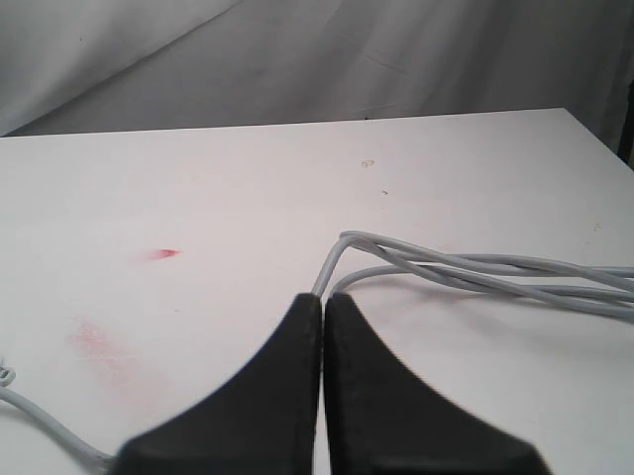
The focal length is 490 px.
Query: Depth estimate for pixel <249, 222>, please.
Result: 47.3 centimeters
Query: Depth of pixel <547, 307> from the viewer?
Result: 35.8 centimeters
Query: Depth to pixel <176, 57>, please.
Result: 90.0 centimeters
Query: Which object, pixel <553, 86> or pixel <541, 403>, has more distance to the camera?
Result: Pixel <553, 86>
